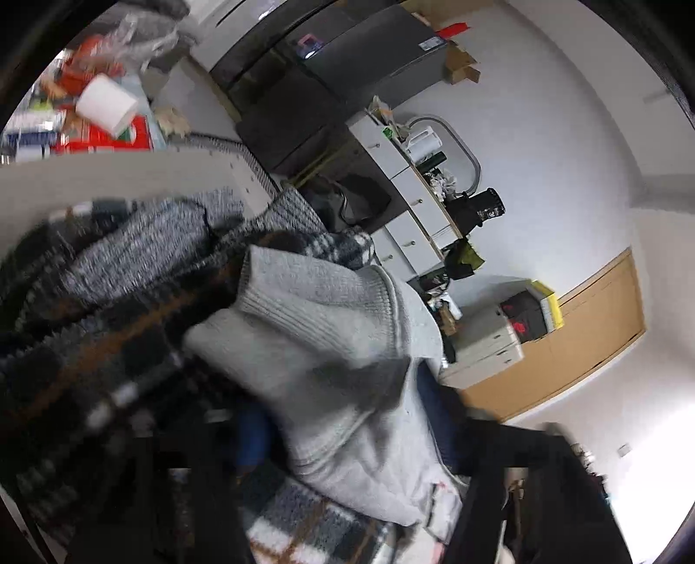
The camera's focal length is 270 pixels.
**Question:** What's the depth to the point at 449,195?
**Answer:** 1.31 m.

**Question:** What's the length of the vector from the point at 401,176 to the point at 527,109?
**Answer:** 1.20 m.

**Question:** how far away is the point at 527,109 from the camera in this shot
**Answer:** 1.17 m.

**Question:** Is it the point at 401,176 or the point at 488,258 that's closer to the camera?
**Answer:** The point at 401,176.

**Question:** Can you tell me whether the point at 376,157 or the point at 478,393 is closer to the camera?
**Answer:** The point at 376,157.

